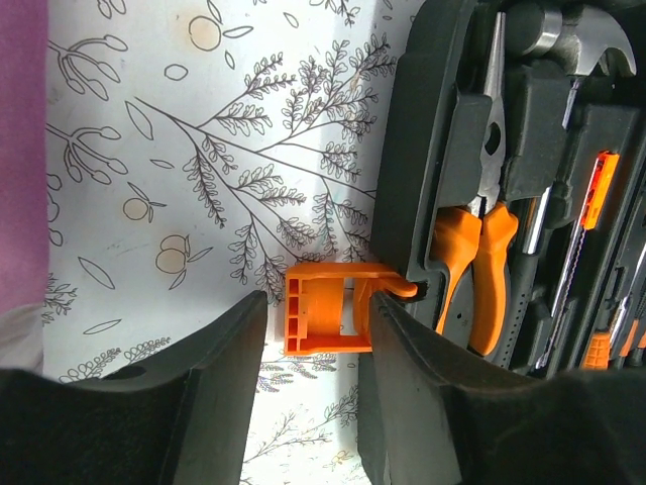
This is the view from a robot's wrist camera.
3D dist pixel (x=375, y=35) to pixel (x=261, y=409) (cm):
16
range to pixel (x=570, y=162) (cm):
17
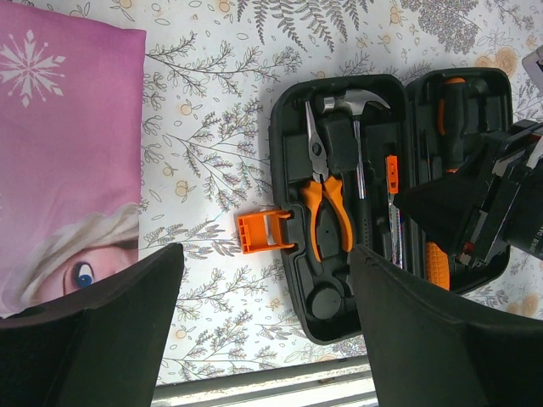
3D dist pixel (x=355, y=32) to pixel (x=224, y=51) (cm):
14
range to pixel (x=386, y=235) (cm):
34
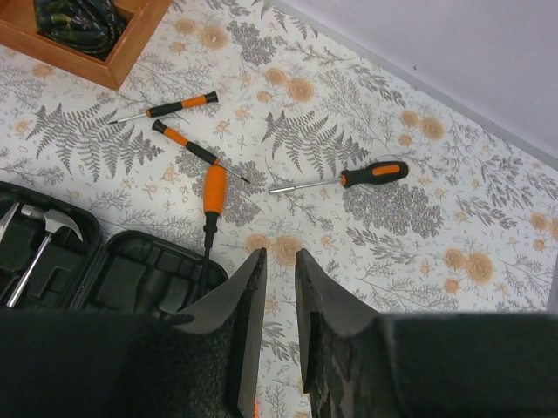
3D dist pixel (x=234, y=79) to pixel (x=348, y=253) (cm):
29
range to pixel (x=263, y=141) (cm):
47
